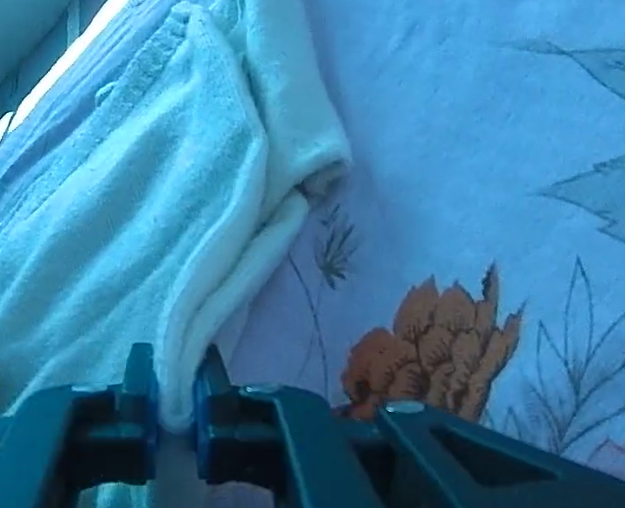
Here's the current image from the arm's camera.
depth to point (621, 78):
16.0 cm
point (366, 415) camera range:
17.3 cm
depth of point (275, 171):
21.1 cm
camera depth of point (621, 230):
14.5 cm
